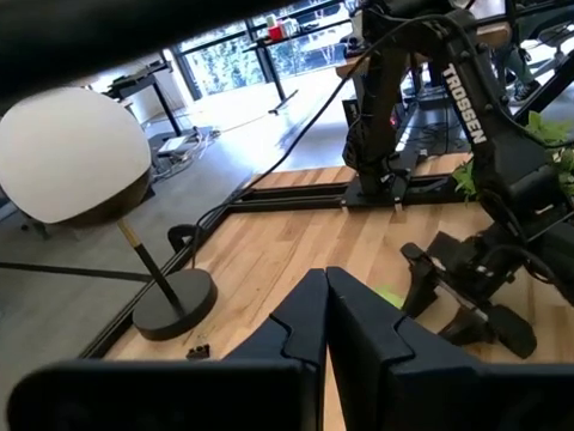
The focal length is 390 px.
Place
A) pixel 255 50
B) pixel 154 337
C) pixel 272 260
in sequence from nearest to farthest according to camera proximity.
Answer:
pixel 154 337 < pixel 272 260 < pixel 255 50

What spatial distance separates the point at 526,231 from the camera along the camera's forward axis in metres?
0.41

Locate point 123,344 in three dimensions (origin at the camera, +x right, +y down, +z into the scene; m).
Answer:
(-0.279, 0.220, 0.661)

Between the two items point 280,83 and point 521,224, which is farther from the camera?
point 280,83

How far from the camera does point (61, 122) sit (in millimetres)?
507

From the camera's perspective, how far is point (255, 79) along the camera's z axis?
4889 millimetres

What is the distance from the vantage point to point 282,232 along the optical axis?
0.79m

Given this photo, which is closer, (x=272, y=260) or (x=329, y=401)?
(x=329, y=401)

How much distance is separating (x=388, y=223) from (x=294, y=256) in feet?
0.59

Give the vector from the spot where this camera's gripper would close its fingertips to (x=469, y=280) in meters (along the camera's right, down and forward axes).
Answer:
(0.198, 0.055, 0.331)

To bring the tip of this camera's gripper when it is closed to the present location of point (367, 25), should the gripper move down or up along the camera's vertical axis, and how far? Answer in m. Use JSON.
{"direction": "up", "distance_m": 0.255}

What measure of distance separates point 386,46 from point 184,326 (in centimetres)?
51.0

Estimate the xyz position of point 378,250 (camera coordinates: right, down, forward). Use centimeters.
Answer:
(15.3, 5.9, 64.5)

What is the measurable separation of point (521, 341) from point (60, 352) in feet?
7.89

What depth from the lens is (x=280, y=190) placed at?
0.92 metres

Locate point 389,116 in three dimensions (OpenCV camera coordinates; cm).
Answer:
(16.6, -16.0, 62.6)

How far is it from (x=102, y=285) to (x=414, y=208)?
2.49 metres

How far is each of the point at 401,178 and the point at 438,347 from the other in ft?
2.38

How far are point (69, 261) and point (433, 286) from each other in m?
3.27

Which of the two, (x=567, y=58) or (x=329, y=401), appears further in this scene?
(x=567, y=58)

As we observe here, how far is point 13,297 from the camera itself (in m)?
2.92

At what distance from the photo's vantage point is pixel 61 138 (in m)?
0.51

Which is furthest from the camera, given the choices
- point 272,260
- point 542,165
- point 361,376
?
point 272,260

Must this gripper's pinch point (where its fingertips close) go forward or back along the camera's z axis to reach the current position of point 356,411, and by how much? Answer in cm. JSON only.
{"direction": "back", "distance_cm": 3.5}

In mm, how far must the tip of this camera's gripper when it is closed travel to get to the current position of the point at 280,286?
552

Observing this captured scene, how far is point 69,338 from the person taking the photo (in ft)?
7.35

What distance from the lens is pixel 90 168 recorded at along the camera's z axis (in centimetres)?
51.3
